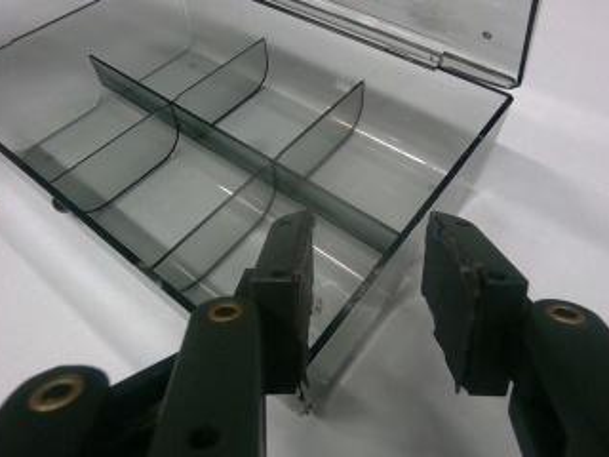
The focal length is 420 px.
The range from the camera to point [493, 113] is 14.6 cm.
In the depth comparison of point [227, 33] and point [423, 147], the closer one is point [423, 147].
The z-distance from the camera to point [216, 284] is 15.4 cm.
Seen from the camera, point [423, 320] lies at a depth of 14.1 cm.
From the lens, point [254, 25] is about 20.1 cm away.
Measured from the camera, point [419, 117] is 17.3 cm away.
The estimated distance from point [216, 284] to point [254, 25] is 12.8 cm.
